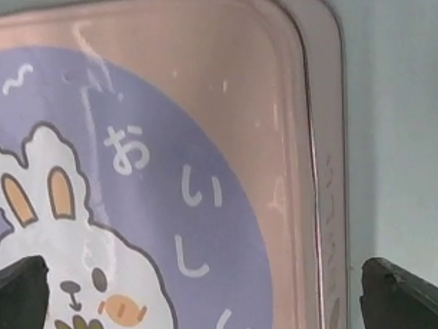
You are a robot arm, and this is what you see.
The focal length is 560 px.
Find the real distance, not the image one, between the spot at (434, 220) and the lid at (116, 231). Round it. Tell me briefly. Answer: It's about 12 cm.
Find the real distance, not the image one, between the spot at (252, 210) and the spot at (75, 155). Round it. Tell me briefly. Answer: It's about 7 cm.
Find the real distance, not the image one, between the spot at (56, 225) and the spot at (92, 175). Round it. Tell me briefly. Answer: It's about 3 cm.
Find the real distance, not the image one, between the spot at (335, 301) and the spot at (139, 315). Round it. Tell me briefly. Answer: It's about 7 cm.
